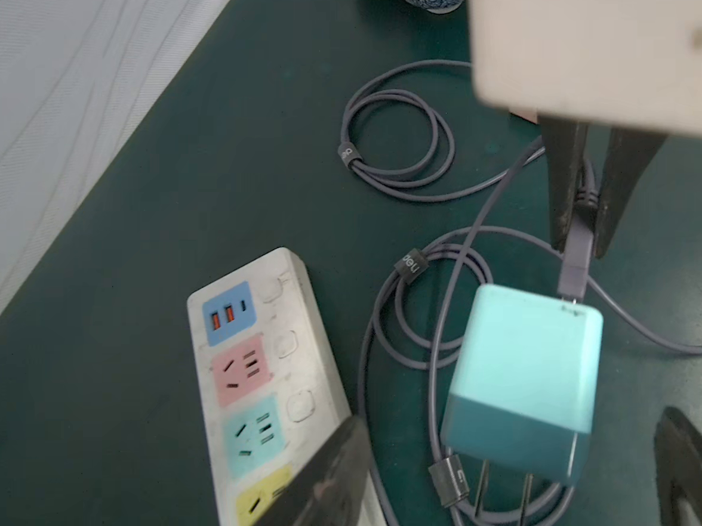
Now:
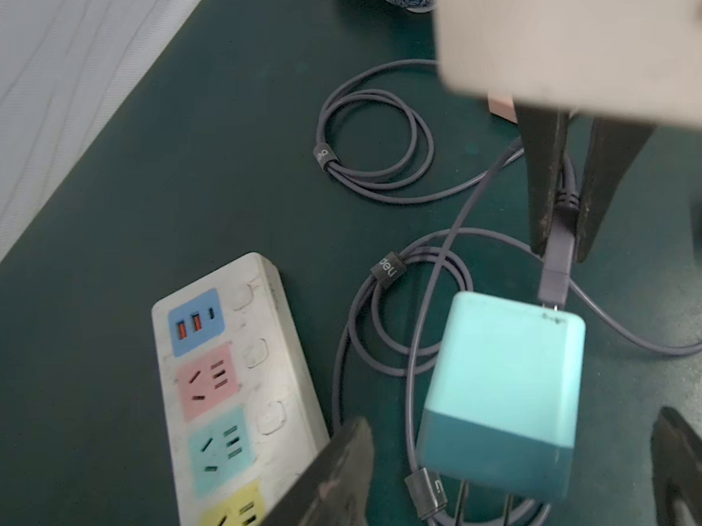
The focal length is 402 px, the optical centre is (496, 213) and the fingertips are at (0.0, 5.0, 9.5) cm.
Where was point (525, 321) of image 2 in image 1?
[544, 313]
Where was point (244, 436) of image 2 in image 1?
[276, 423]
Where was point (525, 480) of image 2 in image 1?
[545, 462]
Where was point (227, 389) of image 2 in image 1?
[259, 378]
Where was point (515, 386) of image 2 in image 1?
[535, 373]
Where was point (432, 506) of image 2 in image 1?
[455, 495]
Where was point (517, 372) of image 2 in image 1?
[537, 361]
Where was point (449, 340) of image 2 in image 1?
[472, 330]
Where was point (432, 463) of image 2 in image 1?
[457, 444]
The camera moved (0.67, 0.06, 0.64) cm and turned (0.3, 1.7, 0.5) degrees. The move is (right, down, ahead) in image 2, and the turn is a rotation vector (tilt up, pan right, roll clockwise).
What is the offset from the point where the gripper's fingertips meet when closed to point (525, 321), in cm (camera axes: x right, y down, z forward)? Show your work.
In image 1: (544, 313)
Lens distortion: small
With the camera's turn undone = (544, 313) rotated by (-0.3, -1.7, -0.5) degrees = (533, 315)
Parallax in x = 533 - 525 = 8 px, too small to triangulate
Depth by eye ≈ 11.2 cm
Right of the camera ≈ 0.8 cm
Down from the camera ≈ 2.8 cm
Offset = (right, down, depth) - fingertips = (0.8, 2.8, 11.2) - (0.0, 5.0, 9.5) = (0.8, -2.2, 1.7) cm
Between the fingers? no
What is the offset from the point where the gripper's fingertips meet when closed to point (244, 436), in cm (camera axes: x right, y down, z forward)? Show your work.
In image 1: (276, 423)
Lens distortion: small
With the camera's turn undone = (276, 423) rotated by (-0.3, -1.7, -0.5) degrees = (261, 431)
Parallax in x = 261 - 244 = 17 px
Pixels from centre = 261 - 496 = -235 px
Depth = (focal length × move right - pixels from centre × move ahead) / parallax = (402 × 0.67 - (-235) × 0.64) / 17 = (269.34 - (-150.4)) / 17 = 419.74 / 17 = 24.7 cm
Right of the camera ≈ -15.6 cm
Down from the camera ≈ 12.9 cm
Offset = (right, down, depth) - fingertips = (-15.6, 12.9, 24.7) - (0.0, 5.0, 9.5) = (-15.6, 7.9, 15.2) cm
Between the fingers? no
